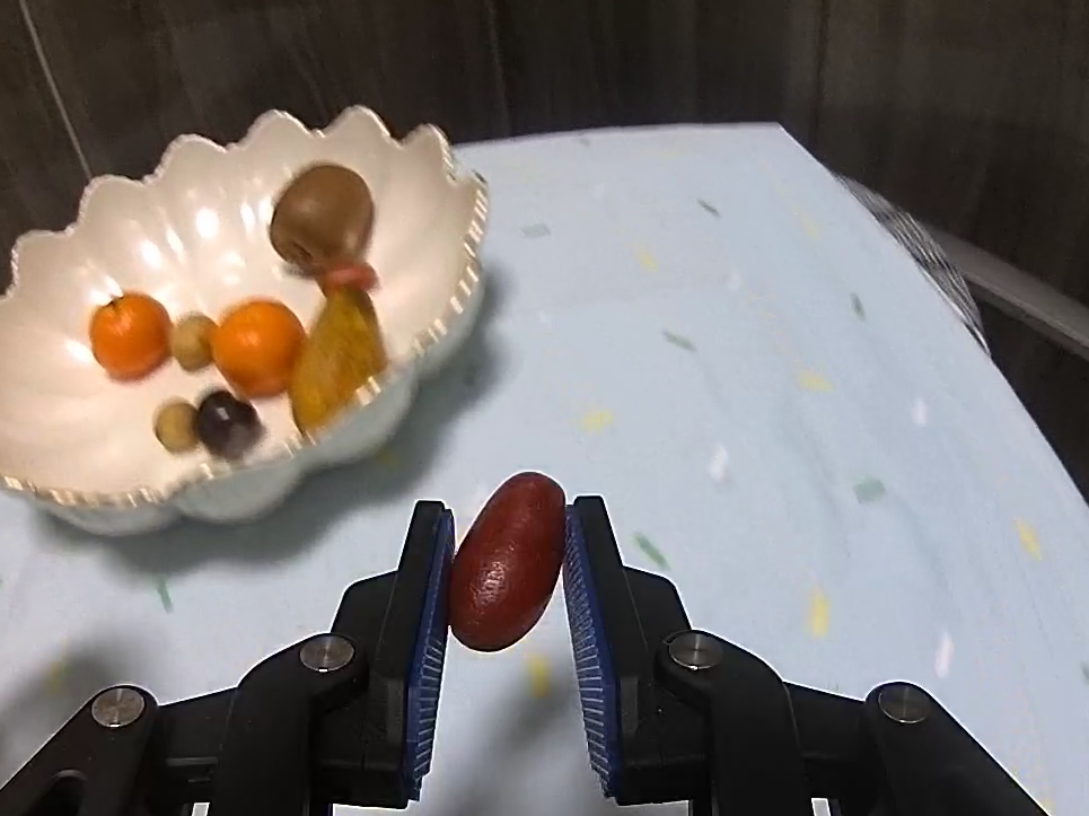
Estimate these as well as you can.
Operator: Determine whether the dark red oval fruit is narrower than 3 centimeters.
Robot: yep
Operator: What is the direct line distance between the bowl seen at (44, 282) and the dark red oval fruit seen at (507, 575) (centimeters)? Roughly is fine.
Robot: 36 centimeters
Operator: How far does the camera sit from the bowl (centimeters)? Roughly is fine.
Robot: 34 centimeters
